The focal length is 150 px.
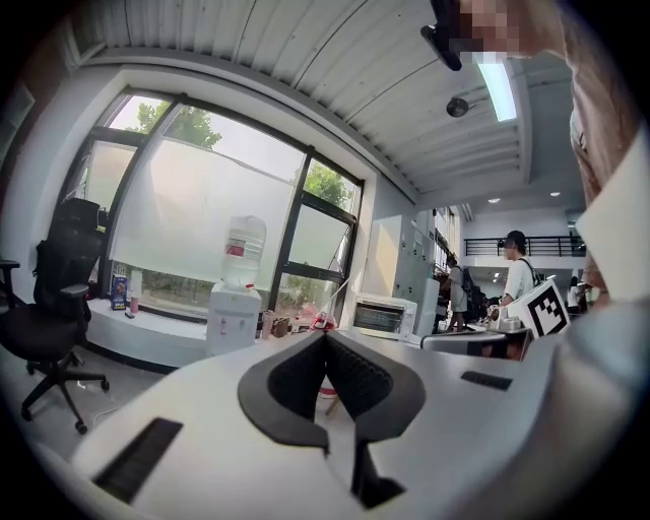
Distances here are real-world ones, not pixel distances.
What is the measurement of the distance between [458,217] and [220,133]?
8469 millimetres

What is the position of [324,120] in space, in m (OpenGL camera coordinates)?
(0.008, 1.544, -1.377)

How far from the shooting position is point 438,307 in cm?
270.3

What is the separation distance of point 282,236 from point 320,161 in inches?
45.47

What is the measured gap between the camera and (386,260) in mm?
1597

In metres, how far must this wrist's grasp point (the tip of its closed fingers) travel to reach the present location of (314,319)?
1.72

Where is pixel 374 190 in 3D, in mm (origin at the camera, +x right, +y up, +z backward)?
(699, 942, -1971)

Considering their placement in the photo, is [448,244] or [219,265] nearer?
[219,265]

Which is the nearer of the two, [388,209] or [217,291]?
[217,291]

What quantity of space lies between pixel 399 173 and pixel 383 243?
1.41m

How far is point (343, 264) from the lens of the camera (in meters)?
2.06

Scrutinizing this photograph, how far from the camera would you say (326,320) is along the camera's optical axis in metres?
1.62

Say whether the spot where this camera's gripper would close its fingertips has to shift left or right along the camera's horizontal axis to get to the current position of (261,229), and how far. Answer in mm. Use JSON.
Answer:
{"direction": "left", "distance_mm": 417}

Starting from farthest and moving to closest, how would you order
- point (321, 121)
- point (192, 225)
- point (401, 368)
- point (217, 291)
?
point (321, 121) → point (192, 225) → point (217, 291) → point (401, 368)

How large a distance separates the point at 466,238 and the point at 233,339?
8.92 metres

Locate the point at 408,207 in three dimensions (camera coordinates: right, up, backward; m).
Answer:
(1.544, 0.922, -2.514)

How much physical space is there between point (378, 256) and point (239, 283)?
1.43m

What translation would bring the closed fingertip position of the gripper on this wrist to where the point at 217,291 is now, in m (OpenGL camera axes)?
(-0.609, -0.139, -0.654)

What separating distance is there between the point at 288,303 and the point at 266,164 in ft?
5.33

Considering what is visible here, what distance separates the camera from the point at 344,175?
2.07 m

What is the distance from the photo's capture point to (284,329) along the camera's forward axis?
1.46m

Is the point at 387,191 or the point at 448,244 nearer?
the point at 387,191

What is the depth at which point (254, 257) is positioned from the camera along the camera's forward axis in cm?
93.5

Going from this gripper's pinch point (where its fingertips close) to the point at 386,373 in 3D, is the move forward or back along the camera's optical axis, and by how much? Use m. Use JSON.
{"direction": "back", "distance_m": 0.060}

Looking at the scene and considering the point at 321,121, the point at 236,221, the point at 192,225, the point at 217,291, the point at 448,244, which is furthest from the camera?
the point at 448,244

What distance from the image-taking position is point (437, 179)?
205.1cm

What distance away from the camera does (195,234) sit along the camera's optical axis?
1.15 m
